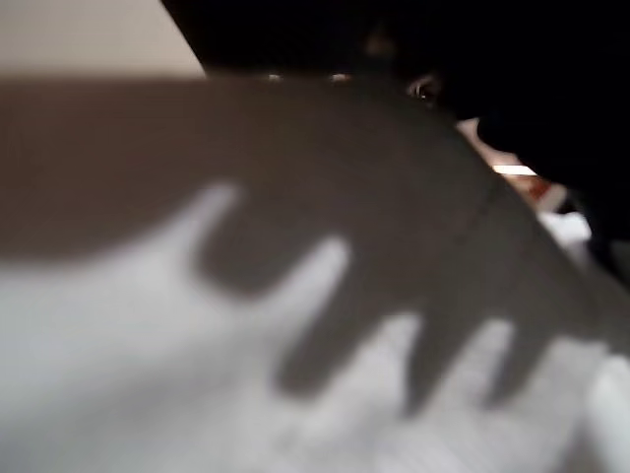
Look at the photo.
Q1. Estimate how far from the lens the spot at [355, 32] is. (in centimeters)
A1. 7.7

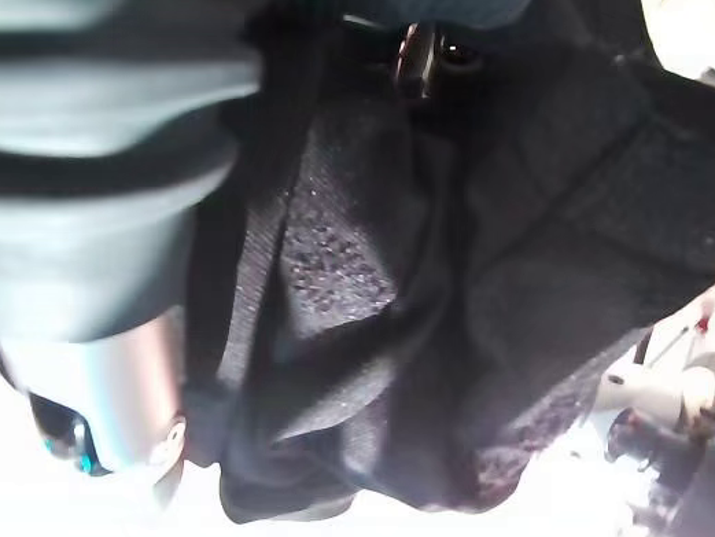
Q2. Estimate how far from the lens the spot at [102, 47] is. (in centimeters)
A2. 4.2

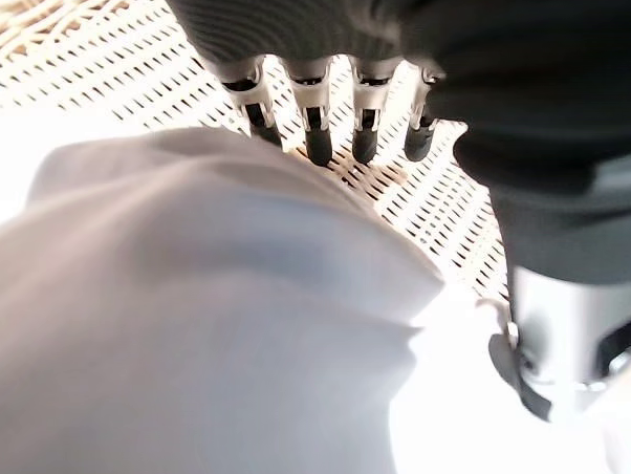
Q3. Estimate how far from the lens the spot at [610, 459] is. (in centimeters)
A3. 10.6

